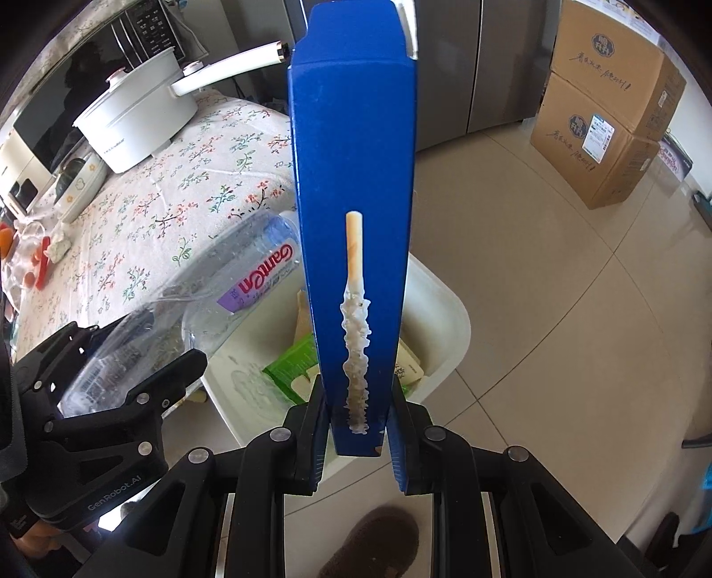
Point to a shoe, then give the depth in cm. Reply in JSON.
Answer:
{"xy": [378, 542], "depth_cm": 29.3}

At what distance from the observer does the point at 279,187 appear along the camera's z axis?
0.765ft

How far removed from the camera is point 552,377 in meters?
0.427

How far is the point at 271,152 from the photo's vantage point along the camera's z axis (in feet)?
0.837

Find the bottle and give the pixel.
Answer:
(248,284)

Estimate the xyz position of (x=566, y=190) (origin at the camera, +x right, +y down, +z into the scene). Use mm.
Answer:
(622, -368, 579)

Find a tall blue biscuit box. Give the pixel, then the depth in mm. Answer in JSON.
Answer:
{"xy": [356, 178], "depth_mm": 52}

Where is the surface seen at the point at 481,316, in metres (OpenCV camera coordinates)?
(0.235, 0.007, 0.484)

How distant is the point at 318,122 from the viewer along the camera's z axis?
0.044 meters

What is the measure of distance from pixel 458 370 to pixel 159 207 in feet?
1.720

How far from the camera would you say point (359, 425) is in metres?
0.109

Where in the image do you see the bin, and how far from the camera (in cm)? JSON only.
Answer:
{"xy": [449, 319], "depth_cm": 23.2}

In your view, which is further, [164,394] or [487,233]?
[487,233]

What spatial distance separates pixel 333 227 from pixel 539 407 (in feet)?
1.742

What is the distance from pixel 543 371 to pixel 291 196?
51.4cm

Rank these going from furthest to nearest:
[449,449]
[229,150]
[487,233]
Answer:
[487,233] > [229,150] > [449,449]

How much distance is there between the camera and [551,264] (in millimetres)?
506

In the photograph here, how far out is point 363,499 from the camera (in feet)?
1.300

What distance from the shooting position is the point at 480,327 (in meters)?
0.478

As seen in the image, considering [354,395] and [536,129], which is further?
[536,129]

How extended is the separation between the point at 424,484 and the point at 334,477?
42.9cm
